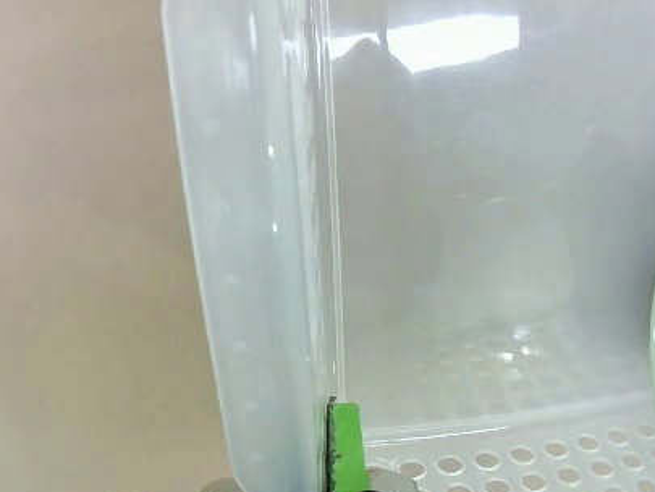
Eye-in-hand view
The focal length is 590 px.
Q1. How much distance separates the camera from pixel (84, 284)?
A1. 18.9 cm

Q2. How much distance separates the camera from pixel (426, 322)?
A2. 18.9 cm

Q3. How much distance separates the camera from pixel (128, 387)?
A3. 20.7 cm

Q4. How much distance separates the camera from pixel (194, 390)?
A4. 20.7 cm

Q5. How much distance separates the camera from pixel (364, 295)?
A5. 18.6 cm

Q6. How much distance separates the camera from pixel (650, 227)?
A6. 17.6 cm

